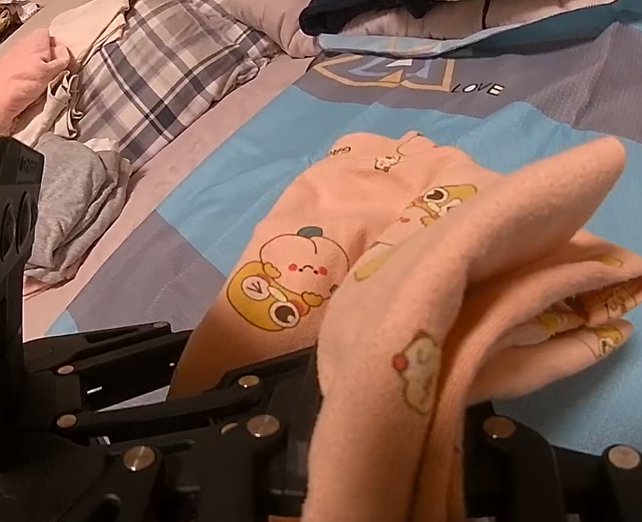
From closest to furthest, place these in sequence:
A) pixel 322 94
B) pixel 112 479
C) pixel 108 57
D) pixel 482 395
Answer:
pixel 112 479 → pixel 482 395 → pixel 322 94 → pixel 108 57

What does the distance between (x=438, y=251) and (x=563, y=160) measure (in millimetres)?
35

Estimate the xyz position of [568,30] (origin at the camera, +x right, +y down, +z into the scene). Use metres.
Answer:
(0.211, -0.206, 0.285)

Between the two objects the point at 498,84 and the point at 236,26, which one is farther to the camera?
the point at 236,26

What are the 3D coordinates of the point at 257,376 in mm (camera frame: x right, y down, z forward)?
(-20, 34, 123)

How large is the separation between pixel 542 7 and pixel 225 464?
1.426 ft

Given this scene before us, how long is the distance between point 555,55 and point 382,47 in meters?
0.223

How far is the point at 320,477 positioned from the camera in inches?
2.72

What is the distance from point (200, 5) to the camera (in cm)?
74.2

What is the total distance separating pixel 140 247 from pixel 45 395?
30.0cm

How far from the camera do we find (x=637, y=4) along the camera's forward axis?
0.720 ft

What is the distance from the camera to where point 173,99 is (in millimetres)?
621

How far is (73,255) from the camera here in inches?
17.98

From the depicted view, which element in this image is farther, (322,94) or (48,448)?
(322,94)

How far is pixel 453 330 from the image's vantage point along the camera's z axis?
0.274 ft

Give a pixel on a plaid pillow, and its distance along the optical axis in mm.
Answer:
(166, 72), 615 mm

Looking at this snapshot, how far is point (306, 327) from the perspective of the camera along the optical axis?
0.162 metres

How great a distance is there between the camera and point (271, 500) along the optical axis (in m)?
0.071
